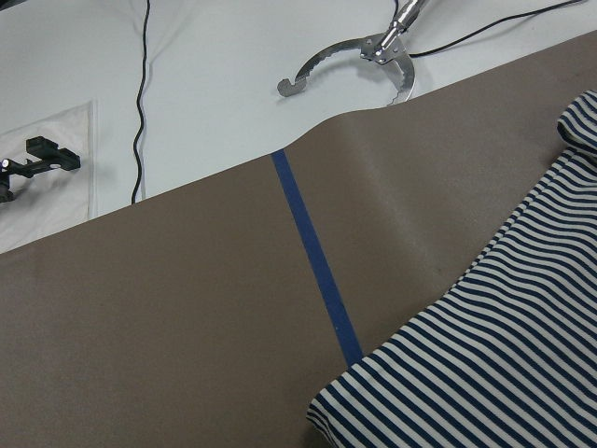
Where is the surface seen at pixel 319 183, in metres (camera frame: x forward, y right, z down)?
(0.299, 0.014, -0.030)

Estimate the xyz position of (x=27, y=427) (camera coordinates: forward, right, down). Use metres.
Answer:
(0.252, -0.159, 0.118)

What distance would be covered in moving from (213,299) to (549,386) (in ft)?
0.607

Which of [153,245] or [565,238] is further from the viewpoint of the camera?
[153,245]

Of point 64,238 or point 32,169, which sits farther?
point 32,169

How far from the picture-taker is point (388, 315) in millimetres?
241

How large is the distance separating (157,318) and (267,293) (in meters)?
0.072

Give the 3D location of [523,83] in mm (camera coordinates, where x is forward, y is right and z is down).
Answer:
(308, 160, -102)

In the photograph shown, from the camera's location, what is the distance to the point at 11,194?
50.8 centimetres

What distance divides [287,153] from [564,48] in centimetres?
21.8

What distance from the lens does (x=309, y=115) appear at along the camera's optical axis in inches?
19.16

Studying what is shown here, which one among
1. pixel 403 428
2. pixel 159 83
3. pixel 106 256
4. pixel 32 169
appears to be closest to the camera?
pixel 403 428

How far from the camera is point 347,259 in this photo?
0.868ft

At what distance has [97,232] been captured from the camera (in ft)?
1.050

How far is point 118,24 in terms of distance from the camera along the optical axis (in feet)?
2.232

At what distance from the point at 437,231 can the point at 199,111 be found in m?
0.367

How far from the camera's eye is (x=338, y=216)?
0.926 ft

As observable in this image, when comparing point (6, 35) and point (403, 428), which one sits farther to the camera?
point (6, 35)

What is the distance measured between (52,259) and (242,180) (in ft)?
0.492

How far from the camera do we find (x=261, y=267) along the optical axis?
275 mm

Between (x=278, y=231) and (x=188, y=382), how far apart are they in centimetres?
10.6

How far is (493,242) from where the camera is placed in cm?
24.9

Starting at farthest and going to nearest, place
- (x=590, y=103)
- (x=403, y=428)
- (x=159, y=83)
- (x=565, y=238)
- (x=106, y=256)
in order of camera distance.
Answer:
1. (x=159, y=83)
2. (x=106, y=256)
3. (x=590, y=103)
4. (x=565, y=238)
5. (x=403, y=428)
